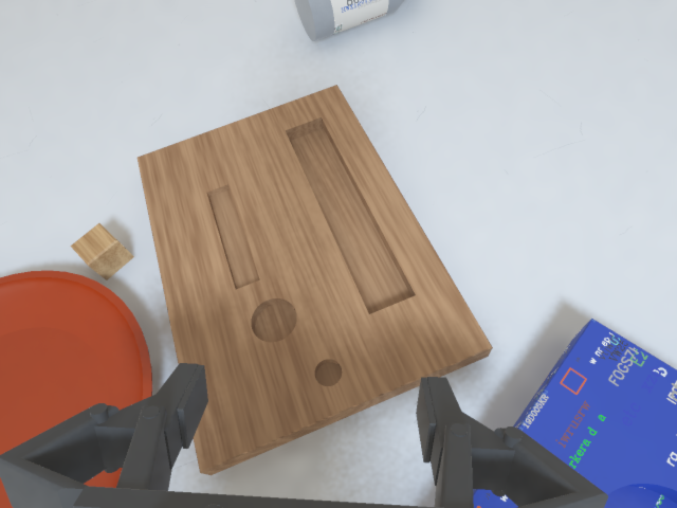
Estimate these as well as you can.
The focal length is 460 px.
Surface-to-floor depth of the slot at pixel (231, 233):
0.5 centimetres
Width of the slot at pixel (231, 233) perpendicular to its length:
1.3 centimetres
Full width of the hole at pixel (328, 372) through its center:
1.3 centimetres
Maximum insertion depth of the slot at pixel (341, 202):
1.0 centimetres
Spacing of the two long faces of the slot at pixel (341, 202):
2.4 centimetres
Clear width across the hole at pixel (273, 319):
2.3 centimetres
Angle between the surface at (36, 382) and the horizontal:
0 deg
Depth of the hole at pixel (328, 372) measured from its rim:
0.5 centimetres
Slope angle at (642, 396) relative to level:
0 deg
